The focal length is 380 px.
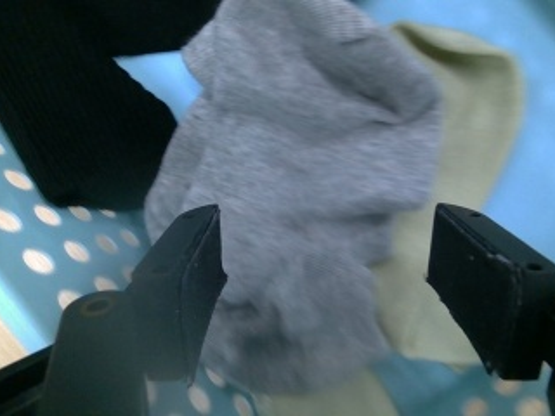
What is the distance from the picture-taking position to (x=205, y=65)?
15.2 centimetres

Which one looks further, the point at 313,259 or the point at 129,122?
the point at 129,122

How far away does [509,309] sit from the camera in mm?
67

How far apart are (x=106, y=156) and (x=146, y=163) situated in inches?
0.61

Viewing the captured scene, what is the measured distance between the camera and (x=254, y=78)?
144 mm

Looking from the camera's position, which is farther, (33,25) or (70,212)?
(33,25)

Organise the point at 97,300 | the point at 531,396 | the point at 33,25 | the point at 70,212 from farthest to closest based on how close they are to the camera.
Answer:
1. the point at 33,25
2. the point at 70,212
3. the point at 531,396
4. the point at 97,300

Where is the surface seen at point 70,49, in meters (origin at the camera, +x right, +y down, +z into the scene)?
(-0.086, -0.066, 0.159)

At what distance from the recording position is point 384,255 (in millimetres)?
143

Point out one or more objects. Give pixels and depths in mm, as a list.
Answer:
- pale green sock (462,130): 147 mm
- black garment (56,96): 149 mm
- crumpled grey sock (307,174): 145 mm

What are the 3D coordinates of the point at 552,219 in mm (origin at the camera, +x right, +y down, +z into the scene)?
(115, 5, 152)

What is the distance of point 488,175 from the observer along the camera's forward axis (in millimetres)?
143

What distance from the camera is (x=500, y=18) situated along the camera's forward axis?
0.153m

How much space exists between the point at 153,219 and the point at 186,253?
8.0cm

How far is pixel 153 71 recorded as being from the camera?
172mm

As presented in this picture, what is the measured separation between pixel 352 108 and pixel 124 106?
94 millimetres

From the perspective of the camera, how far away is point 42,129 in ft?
0.455

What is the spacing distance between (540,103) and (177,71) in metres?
0.156
